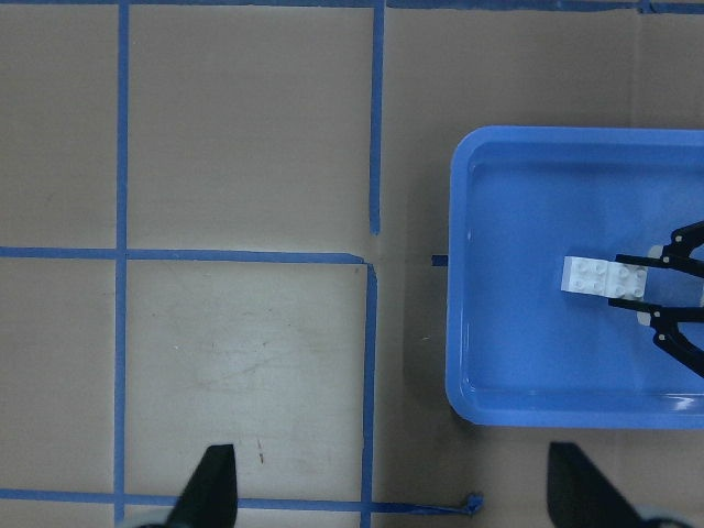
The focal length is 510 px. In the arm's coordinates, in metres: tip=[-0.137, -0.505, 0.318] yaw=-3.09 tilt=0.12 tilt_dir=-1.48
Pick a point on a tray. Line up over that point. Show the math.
Tray: pixel (529, 374)
Going straight down, the gripper lands at: (373, 328)
Error right in the image ≈ 0.147 m
Error up in the image ≈ -0.046 m
Image right, in the arm's axes = (cos(yaw), sin(yaw)) = (cos(-3.09), sin(-3.09)) = (-0.999, -0.052)
Image up, in the arm's axes = (-sin(yaw), cos(yaw)) = (0.052, -0.999)
Move = error right × image right + error up × image up = 0.147 × (-0.999, -0.052) + (-0.046) × (0.052, -0.999) = (-0.149, 0.038) m
Goal = tip + move = (-0.137, -0.505) + (-0.149, 0.038) = (-0.286, -0.467) m
Length of the move = √((-0.149)² + 0.038²) = 0.154 m
Lined up to begin with (within 0.02 m)? 0.154 ≥ 0.02, so no
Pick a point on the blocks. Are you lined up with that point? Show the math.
Blocks: pixel (595, 275)
Going straight down, the gripper lands at: (373, 328)
Error right in the image ≈ 0.201 m
Error up in the image ≈ 0.047 m
Image right, in the arm's axes = (cos(yaw), sin(yaw)) = (cos(-3.09), sin(-3.09)) = (-0.999, -0.052)
Image up, in the arm's axes = (-sin(yaw), cos(yaw)) = (0.052, -0.999)
Move = error right × image right + error up × image up = 0.201 × (-0.999, -0.052) + 0.047 × (0.052, -0.999) = (-0.198, -0.057) m
Goal = tip + move = (-0.137, -0.505) + (-0.198, -0.057) = (-0.335, -0.562) m
Length of the move = √((-0.198)² + (-0.057)²) = 0.206 m
Lined up (within 0.02 m)? 0.206 ≥ 0.02, so no
